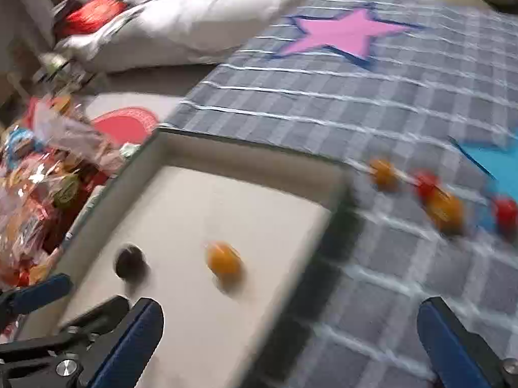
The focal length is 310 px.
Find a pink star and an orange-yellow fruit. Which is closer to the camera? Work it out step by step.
Pink star: at (351, 34), depth ≈ 37.9 cm
Orange-yellow fruit: at (225, 264), depth ≈ 19.8 cm
Comparison: 19.8 < 37.9
Closer: orange-yellow fruit
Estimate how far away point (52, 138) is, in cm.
49.1
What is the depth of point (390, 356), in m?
0.16
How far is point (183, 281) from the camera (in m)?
0.22
